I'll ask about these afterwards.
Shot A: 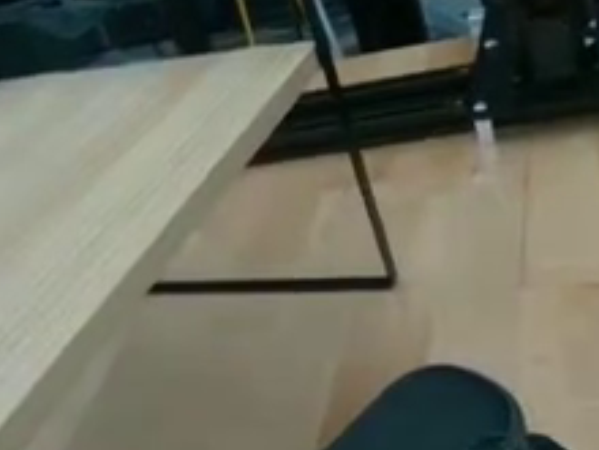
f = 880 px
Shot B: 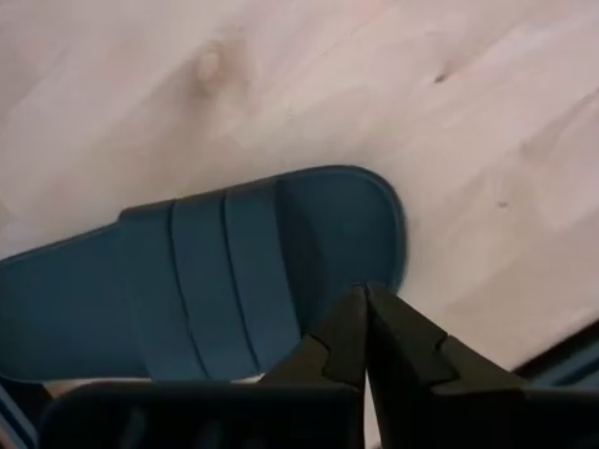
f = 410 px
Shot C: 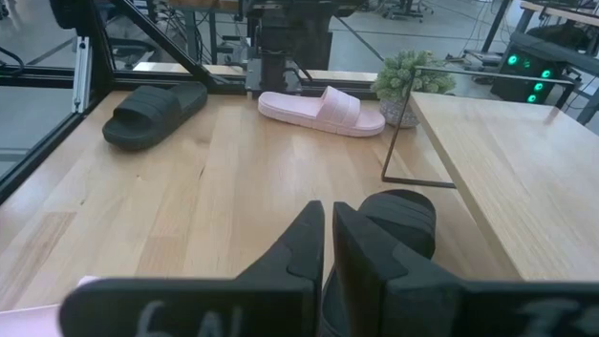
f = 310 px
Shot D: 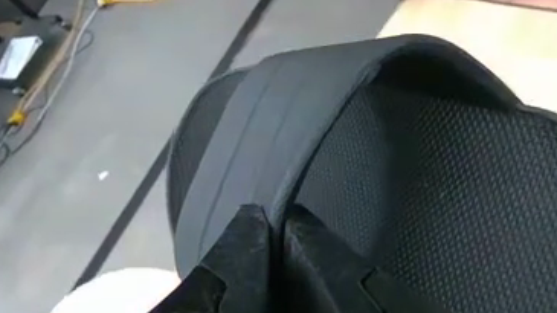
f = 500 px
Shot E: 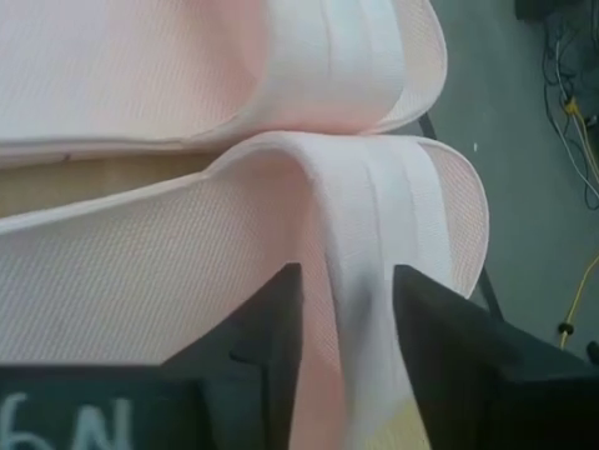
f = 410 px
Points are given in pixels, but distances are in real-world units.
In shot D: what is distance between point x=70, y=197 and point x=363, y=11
142.3cm
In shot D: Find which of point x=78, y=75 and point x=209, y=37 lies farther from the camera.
point x=78, y=75
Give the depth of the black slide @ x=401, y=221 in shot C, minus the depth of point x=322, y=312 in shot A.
-18.6cm
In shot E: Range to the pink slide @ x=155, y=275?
11.5cm
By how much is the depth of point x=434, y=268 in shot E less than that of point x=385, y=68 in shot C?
47.5cm
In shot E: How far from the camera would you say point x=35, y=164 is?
11.8cm
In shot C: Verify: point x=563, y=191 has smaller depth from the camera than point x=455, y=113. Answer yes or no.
yes
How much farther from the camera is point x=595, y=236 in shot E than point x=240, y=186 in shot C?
200.3cm
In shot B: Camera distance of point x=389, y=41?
20.0cm
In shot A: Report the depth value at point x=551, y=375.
40.6cm
